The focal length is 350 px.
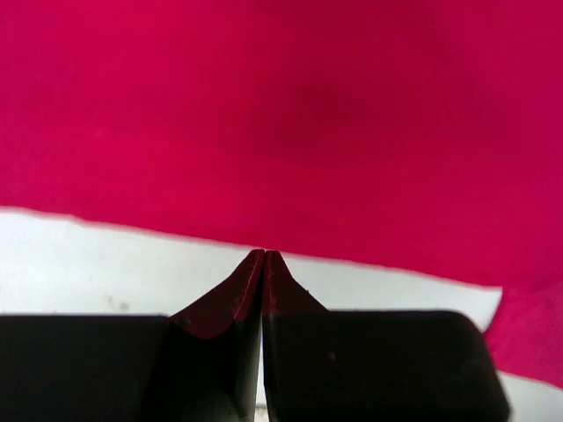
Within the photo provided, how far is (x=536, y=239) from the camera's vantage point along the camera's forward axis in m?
0.228

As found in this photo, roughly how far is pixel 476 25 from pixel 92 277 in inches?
10.48

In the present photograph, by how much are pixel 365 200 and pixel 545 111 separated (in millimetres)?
101

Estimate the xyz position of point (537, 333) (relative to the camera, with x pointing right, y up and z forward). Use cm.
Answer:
(22.5, -10.2, 29.5)

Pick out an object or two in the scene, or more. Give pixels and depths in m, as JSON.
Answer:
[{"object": "crimson t-shirt", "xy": [308, 115], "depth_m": 0.172}]

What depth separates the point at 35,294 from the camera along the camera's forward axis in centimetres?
24.7

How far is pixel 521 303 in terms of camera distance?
0.271 meters

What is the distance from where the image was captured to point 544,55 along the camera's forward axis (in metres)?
0.158

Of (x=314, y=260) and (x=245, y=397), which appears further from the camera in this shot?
(x=314, y=260)

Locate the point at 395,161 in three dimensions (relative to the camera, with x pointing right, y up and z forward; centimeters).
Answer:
(6.5, 3.1, 19.0)

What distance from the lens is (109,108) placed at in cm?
16.7

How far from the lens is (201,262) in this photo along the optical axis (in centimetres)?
23.3

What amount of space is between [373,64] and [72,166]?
0.164 m

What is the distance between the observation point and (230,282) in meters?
0.103

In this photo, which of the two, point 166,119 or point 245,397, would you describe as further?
point 166,119

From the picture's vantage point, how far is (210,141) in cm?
17.9

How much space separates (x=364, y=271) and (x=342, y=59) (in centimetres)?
14.4

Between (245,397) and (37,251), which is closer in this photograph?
(245,397)
